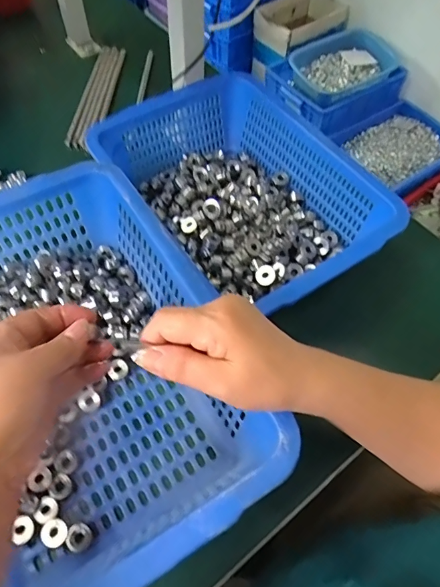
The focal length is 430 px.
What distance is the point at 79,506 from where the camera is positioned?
1.239ft

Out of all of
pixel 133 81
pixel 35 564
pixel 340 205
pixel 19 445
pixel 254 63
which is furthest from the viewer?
pixel 254 63

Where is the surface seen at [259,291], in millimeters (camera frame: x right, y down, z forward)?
(41, -2, 441)

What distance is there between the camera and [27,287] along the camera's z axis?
0.43 meters

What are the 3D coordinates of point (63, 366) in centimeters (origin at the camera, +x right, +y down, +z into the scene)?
(-10.1, 4.7, 27.7)

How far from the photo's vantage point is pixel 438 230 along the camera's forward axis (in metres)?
1.41

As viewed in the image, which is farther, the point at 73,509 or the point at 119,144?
the point at 119,144

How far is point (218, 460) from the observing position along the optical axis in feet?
1.29

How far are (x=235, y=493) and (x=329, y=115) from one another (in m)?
1.52

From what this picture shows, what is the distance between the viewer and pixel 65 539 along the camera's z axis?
35.5 centimetres

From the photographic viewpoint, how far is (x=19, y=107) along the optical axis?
27.60 inches

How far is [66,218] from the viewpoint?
18.17 inches

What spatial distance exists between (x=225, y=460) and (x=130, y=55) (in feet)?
2.27

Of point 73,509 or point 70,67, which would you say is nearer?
point 73,509

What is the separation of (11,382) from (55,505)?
17.7 centimetres

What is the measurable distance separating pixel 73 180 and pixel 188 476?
31.1 centimetres

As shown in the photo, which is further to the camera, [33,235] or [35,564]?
[33,235]

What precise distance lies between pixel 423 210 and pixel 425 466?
1311 millimetres

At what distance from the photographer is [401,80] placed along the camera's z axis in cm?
161.0

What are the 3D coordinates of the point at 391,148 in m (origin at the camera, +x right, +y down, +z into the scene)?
(0.647, -0.546, 1.625)

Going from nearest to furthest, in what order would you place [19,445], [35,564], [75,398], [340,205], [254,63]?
[19,445]
[35,564]
[75,398]
[340,205]
[254,63]

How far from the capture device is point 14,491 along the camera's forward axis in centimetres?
24.9
